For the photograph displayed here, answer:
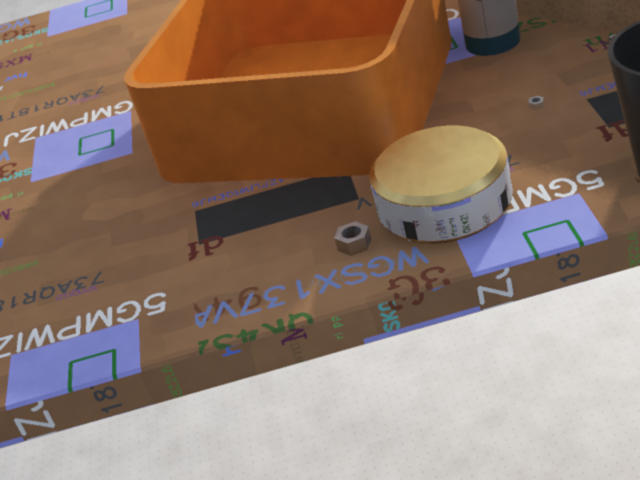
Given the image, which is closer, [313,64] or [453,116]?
[453,116]

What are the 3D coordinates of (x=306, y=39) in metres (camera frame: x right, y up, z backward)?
(-0.011, 0.168, -0.923)

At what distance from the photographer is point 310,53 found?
0.91m

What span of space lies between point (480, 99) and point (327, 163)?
0.419 ft

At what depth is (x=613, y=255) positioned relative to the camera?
2.110 feet

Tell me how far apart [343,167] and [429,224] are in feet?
0.37

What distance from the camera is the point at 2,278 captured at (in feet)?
2.44

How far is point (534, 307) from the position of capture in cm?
153.0

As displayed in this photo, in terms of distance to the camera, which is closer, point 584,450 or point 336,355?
point 584,450

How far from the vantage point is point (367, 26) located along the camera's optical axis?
0.90 metres

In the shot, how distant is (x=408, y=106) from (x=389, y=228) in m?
0.10

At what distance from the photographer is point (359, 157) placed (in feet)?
2.42

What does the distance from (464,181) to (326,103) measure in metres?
0.12

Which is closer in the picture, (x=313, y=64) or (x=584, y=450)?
(x=313, y=64)

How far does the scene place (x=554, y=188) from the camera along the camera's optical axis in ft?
2.24

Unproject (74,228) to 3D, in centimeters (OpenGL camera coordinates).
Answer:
(-17.2, 0.8, -77.5)

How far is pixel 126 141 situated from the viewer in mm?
862
